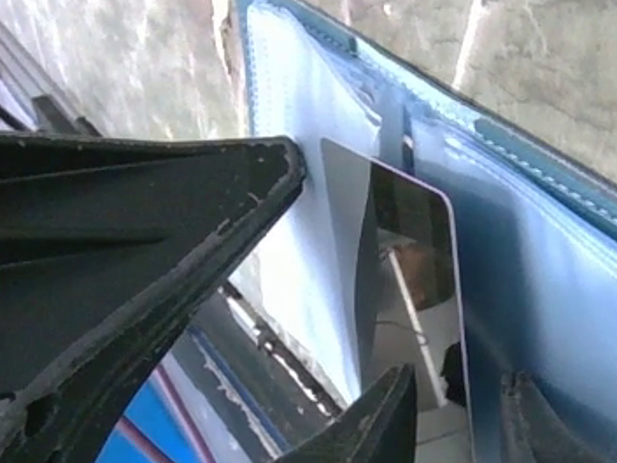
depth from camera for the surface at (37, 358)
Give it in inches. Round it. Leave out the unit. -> 7
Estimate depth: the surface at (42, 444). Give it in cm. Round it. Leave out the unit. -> 16
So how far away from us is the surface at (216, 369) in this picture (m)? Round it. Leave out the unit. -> 0.40
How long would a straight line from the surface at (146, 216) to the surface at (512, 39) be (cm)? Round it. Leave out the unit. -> 10
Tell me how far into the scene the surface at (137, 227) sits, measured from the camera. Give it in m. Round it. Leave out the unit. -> 0.18
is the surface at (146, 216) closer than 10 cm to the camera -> no
